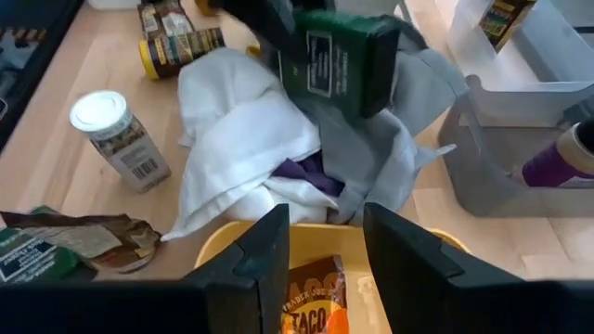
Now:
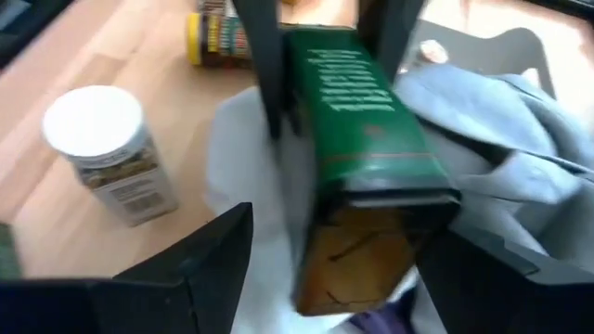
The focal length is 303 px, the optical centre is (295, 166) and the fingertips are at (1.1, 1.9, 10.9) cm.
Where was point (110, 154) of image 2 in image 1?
[114, 125]
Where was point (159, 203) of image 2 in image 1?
[155, 169]
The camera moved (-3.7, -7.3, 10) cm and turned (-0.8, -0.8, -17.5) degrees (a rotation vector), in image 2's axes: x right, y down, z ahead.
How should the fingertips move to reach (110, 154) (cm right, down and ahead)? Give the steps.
Match in image 1: (114, 125)
Lens distortion: small
Without the rotation = (114, 125) rotated by (0.8, 0.8, 17.5) degrees = (140, 69)
Disparity in y = 69 - 154 = -85 px
Pixels from centre = 69 - 166 = -97 px
Depth = (focal length * move down - pixels from centre * move ahead) / disparity = (303 * (-7.3) - (-97) * 10) / (-85) = (-2211.9 - (-970)) / (-85) = -1241.9 / (-85) = 14.6 cm
Right of the camera = (x - centre x) * depth / focal length = (110 - 295) * 14.6 / 303 = -8.9 cm
Down from the camera = (y - centre y) * depth / focal length = (154 - 166) * 14.6 / 303 = -0.6 cm
Offset = (right, down, depth) - fingertips = (-8.9, -0.6, 14.6) - (1.1, 1.9, 10.9) = (-10.0, -2.5, 3.7) cm
Between the fingers? no
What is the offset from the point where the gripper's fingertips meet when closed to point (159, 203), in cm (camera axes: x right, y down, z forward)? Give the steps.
Match in image 1: (155, 169)
Lens distortion: small
Without the rotation = (155, 169) rotated by (0.8, 0.8, 17.5) degrees = (166, 123)
Disparity in y = 123 - 203 = -80 px
Pixels from centre = 123 - 166 = -43 px
Depth = (focal length * move down - pixels from centre * move ahead) / disparity = (303 * (-7.3) - (-43) * 10) / (-80) = (-2211.9 - (-430)) / (-80) = -1781.9 / (-80) = 22.3 cm
Right of the camera = (x - centre x) * depth / focal length = (159 - 295) * 22.3 / 303 = -10.0 cm
Down from the camera = (y - centre y) * depth / focal length = (203 - 166) * 22.3 / 303 = 2.7 cm
Offset = (right, down, depth) - fingertips = (-10.0, 2.7, 22.3) - (1.1, 1.9, 10.9) = (-11.1, 0.8, 11.4) cm
Between the fingers? no
